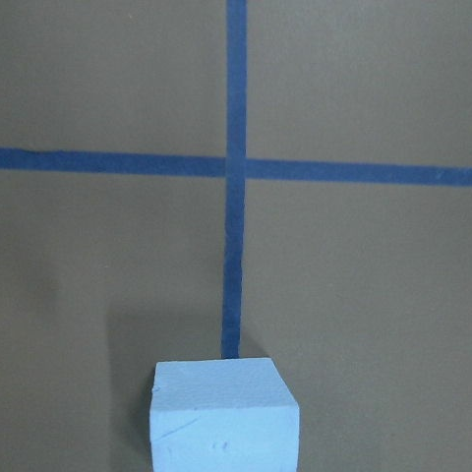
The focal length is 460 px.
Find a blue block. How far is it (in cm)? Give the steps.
Location: (222, 415)
Edges: (149, 414), (298, 414)
Apparent span = 298 − 149 = 149 px
Physical span ≈ 5.9 cm
Distance from the camera = focal length × physical span ÷ apparent span = 460 × 5.9 ÷ 149 = 18.2 cm
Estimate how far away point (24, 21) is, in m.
0.220
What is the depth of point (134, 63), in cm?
22.9
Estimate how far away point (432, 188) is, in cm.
25.1
